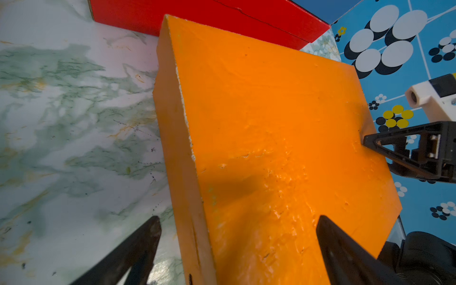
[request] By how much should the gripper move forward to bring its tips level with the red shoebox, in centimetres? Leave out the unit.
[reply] 22.5
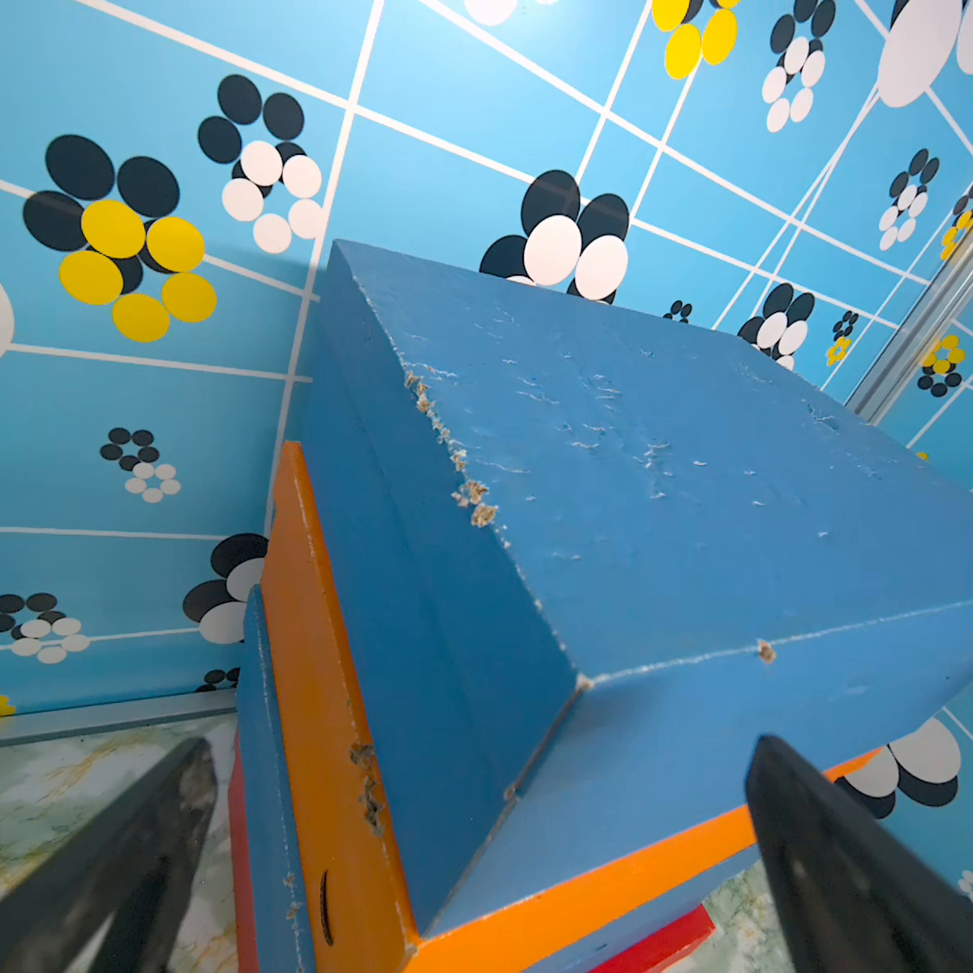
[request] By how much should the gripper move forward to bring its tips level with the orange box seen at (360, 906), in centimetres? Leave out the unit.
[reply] 4.3
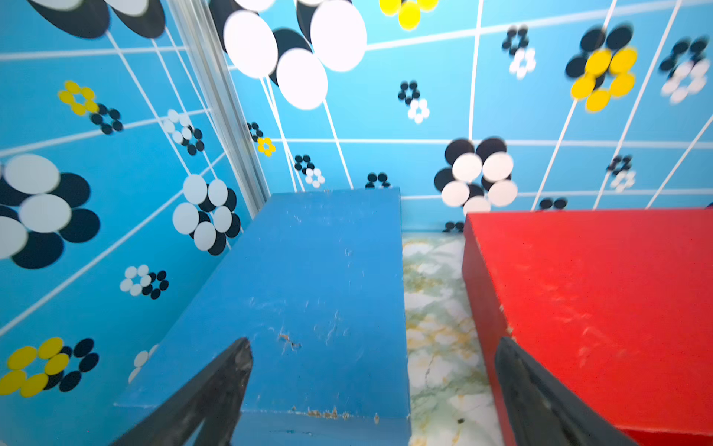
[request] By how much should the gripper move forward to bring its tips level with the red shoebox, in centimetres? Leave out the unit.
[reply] 13.2
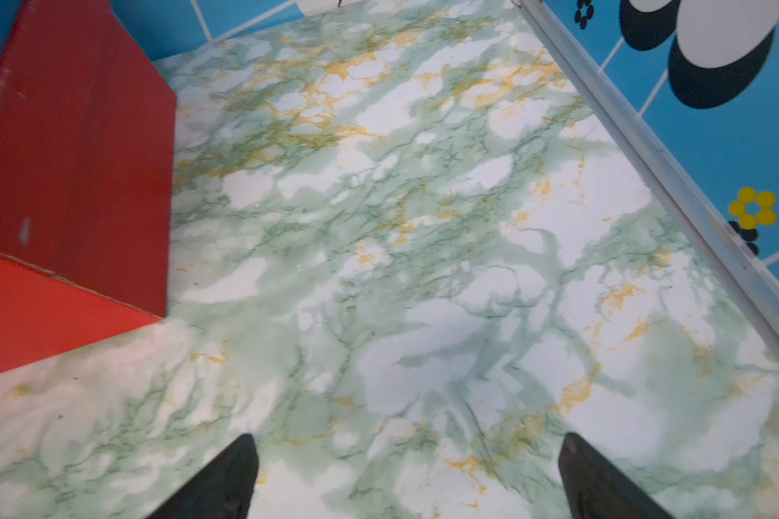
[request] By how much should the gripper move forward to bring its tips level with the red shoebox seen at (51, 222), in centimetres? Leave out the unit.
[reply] 9.2
